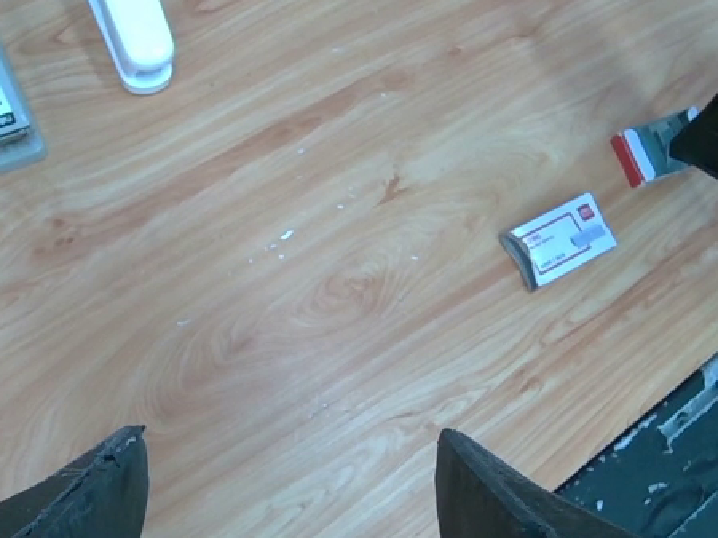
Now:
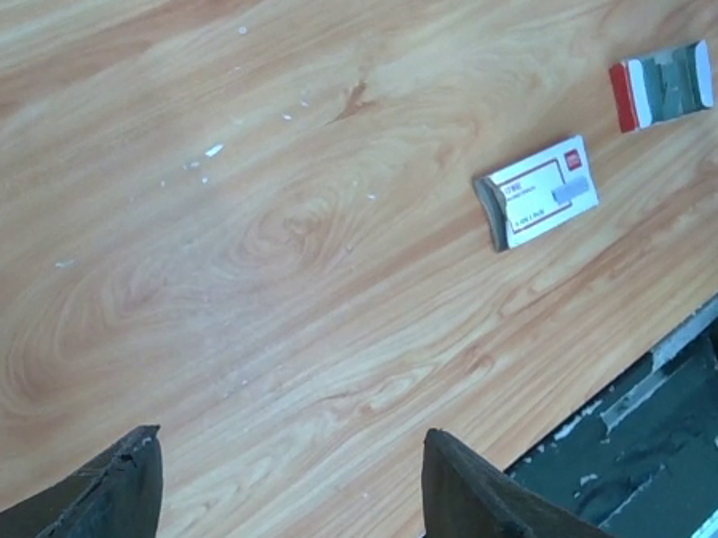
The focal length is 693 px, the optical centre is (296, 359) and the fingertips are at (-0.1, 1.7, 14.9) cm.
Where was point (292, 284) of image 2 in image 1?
[356, 328]
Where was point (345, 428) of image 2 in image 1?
[413, 442]
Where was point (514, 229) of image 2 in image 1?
[540, 270]
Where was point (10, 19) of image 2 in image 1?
[142, 164]
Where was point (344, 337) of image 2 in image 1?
[405, 367]
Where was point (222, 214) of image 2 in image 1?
[296, 280]
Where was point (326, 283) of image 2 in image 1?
[384, 325]
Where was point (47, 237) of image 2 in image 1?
[170, 304]
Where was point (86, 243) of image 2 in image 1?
[198, 307]
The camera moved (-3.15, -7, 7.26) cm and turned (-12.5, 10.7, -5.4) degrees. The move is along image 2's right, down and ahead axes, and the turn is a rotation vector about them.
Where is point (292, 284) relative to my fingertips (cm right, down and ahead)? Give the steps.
Match in image 1: (356, 328)
Lens distortion: small
With the camera's turn undone = (356, 328) rotated by (12.5, -10.7, 5.4) degrees = (236, 172)
Shift in y = 172 - 284 = -112 px
Pixels from centre = 172 - 359 = -187 px
Depth = (focal length * move down - pixels from centre * move ahead) / shift = (693 * (-7) - (-187) * 7.26) / (-112) = (-4851 - (-1357.62)) / (-112) = -3493.38 / (-112) = 31.2 cm
Right of the camera = (x - centre x) * depth / focal length = (292 - 296) * 31.2 / 693 = -0.2 cm
Down from the camera = (y - centre y) * depth / focal length = (284 - 359) * 31.2 / 693 = -3.4 cm
From the fingertips = (right, down, depth) - fingertips = (-0.2, -3.4, 31.2) - (-0.1, 1.7, 14.9) = (-0.1, -5.1, 16.3) cm
Between the fingers? no
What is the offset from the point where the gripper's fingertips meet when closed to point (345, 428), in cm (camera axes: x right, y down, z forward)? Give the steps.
Match in image 1: (413, 442)
Lens distortion: small
With the camera's turn undone = (413, 442) rotated by (12.5, -10.7, 5.4) degrees = (281, 294)
Shift in y = 294 - 428 = -134 px
Pixels from centre = 294 - 359 = -65 px
Depth = (focal length * move down - pixels from centre * move ahead) / shift = (693 * (-7) - (-65) * 7.26) / (-134) = (-4851 - (-471.9)) / (-134) = -4379.1 / (-134) = 32.7 cm
Right of the camera = (x - centre x) * depth / focal length = (345 - 296) * 32.7 / 693 = 2.3 cm
Down from the camera = (y - centre y) * depth / focal length = (428 - 359) * 32.7 / 693 = 3.3 cm
From the fingertips = (right, down, depth) - fingertips = (2.3, 3.3, 32.7) - (-0.1, 1.7, 14.9) = (2.4, 1.6, 17.8) cm
Between the fingers? no
